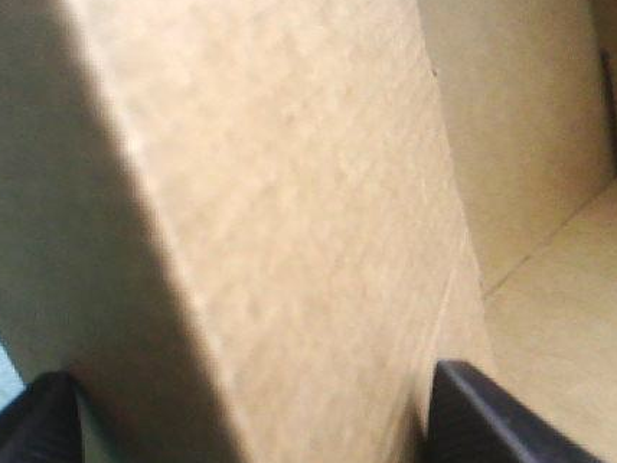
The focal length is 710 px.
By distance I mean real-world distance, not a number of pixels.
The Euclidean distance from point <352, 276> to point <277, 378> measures 2.8 cm.
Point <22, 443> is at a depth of 9.0 cm.
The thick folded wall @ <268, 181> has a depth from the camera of 9.3 cm.
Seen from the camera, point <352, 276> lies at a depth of 11.3 cm.
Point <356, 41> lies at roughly 12.5 cm from the camera.
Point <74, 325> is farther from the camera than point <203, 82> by 2.2 cm.
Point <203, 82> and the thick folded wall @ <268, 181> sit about 1.7 cm from each other.
